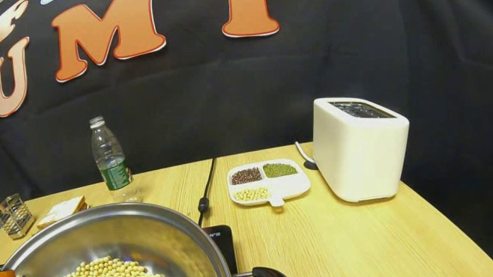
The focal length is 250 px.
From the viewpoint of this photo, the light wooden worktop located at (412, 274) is 19 cm away.
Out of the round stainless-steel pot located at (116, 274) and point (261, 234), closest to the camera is the round stainless-steel pot located at (116, 274).
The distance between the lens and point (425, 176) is 65 cm.
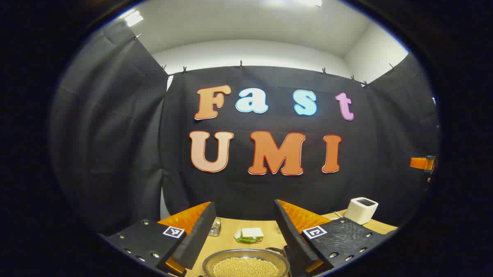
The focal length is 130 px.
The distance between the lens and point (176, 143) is 90 cm.
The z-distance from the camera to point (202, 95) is 91 cm.
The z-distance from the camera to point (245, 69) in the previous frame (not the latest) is 62 cm.
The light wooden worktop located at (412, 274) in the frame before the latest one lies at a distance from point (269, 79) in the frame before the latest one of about 59 cm.
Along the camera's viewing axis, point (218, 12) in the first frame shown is 56 cm out.
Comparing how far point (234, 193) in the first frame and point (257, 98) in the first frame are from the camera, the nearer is point (234, 193) in the first frame.
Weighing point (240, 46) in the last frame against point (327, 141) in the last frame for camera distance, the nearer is point (327, 141) in the last frame.
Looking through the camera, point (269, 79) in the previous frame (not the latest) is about 64 cm away.
